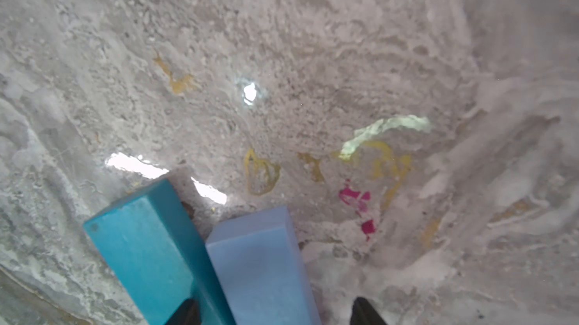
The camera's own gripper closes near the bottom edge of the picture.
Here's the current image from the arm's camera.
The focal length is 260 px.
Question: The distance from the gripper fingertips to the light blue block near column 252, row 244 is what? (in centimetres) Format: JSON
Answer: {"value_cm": 2.7}

